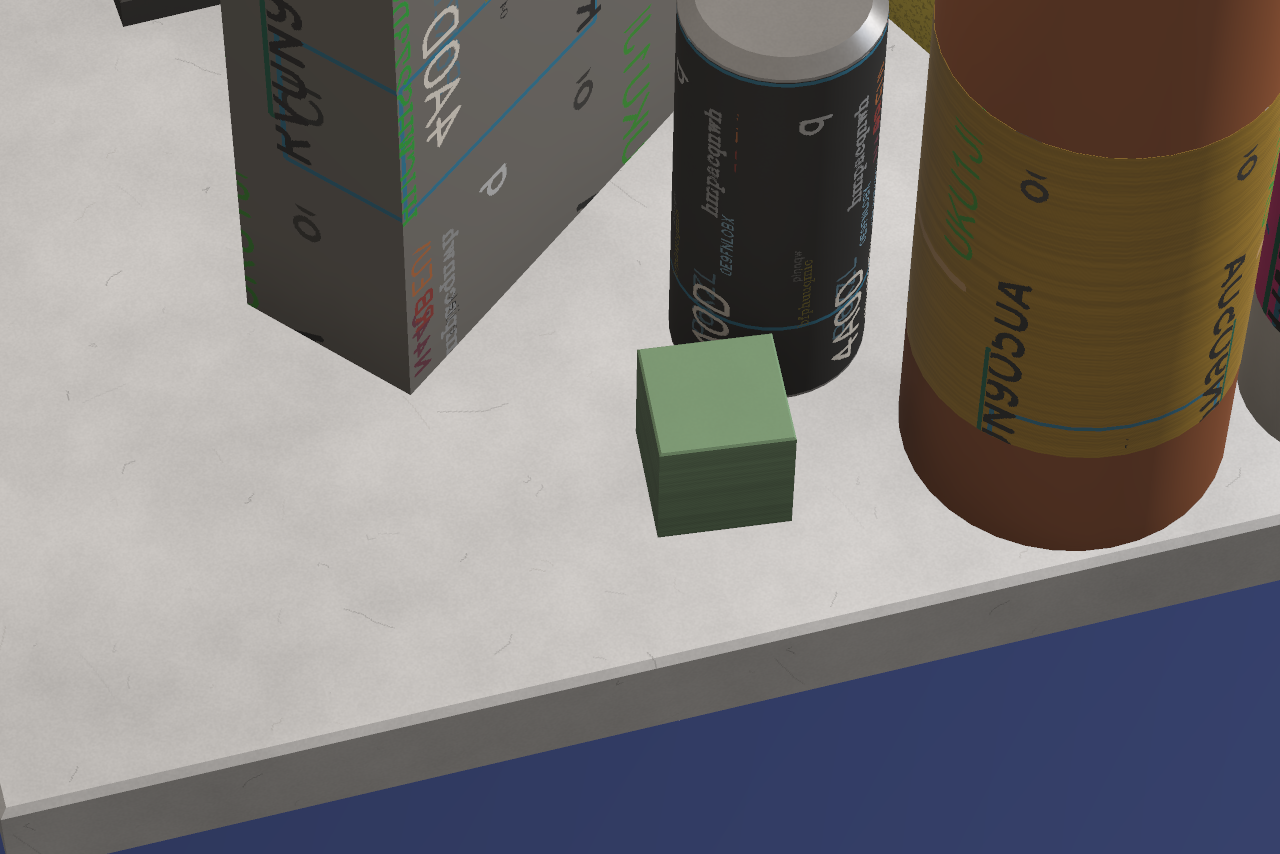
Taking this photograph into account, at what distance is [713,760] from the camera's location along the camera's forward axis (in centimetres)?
190.0

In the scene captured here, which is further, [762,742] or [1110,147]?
[762,742]

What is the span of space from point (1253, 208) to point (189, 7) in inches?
13.61

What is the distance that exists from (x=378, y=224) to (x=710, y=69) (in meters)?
0.104

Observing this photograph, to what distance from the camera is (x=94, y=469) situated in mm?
1202

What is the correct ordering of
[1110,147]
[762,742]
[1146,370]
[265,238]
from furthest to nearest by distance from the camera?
1. [762,742]
2. [265,238]
3. [1146,370]
4. [1110,147]

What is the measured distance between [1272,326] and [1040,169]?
0.134m

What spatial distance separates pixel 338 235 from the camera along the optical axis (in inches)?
46.64

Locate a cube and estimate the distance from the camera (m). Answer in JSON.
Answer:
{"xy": [715, 435], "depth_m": 1.166}

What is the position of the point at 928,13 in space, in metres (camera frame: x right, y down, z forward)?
(0.082, -0.117, 1.284)

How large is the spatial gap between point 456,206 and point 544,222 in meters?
0.059

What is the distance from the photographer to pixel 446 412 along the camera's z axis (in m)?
1.215

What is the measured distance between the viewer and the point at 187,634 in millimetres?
1169

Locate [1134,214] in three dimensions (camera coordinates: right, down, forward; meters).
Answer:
(0.118, -0.051, 1.083)

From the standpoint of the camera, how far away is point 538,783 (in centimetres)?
189.2

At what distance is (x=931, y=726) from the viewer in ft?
6.274

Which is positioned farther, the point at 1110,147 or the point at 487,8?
the point at 487,8

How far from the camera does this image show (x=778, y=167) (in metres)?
1.140
